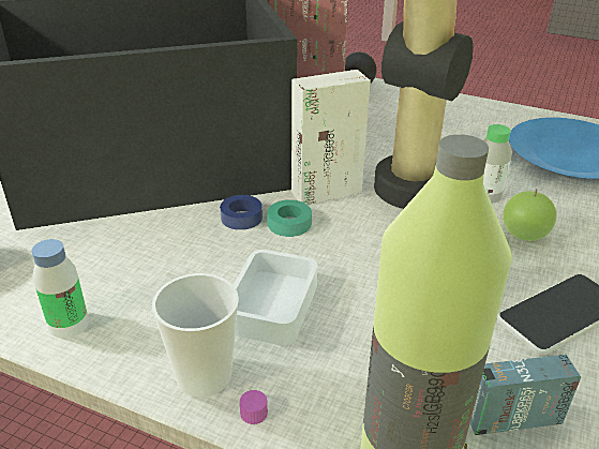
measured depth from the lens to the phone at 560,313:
28.2 in
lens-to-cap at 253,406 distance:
23.5 in
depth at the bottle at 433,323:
16.8 in
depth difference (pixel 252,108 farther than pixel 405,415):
14.2 in
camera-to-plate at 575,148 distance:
40.8 in
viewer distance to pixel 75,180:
32.8 in
